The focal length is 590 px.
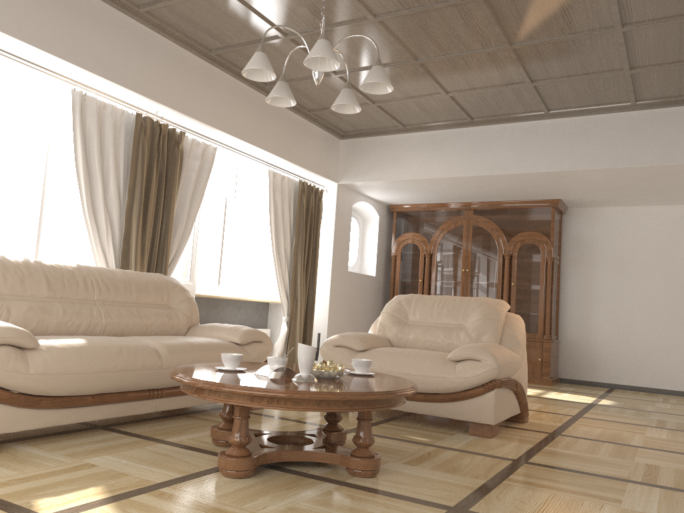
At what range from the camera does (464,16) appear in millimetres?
4299

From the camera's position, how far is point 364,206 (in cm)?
817

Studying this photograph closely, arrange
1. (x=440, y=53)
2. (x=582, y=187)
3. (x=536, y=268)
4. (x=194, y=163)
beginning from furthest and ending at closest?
(x=536, y=268) → (x=582, y=187) → (x=194, y=163) → (x=440, y=53)

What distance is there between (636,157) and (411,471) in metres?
4.38

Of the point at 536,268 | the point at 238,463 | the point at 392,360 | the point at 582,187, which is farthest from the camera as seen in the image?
the point at 536,268

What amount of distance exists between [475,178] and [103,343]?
184 inches

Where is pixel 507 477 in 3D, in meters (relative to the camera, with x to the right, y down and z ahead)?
(0.76, 1.02, 2.72)

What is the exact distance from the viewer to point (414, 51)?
4.91 metres

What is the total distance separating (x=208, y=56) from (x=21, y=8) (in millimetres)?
1679

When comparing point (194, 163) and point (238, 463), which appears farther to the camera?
point (194, 163)

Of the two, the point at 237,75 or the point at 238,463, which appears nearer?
the point at 238,463

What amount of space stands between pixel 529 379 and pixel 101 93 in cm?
569

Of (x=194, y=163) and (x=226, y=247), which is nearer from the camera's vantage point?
(x=194, y=163)

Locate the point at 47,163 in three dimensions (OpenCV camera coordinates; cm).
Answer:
(-215, -68, 433)

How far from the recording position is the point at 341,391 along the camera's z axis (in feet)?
7.68

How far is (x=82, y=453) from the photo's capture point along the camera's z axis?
8.66 feet

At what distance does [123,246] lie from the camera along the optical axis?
467 centimetres

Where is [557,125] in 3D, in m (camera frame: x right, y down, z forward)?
(2.23, -1.35, 6.12)

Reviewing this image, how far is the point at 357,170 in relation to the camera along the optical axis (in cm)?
725

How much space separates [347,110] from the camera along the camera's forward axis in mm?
3305

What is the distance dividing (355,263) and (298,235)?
1625 mm

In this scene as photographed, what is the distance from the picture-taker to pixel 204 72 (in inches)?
208

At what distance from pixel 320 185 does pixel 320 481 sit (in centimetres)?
508
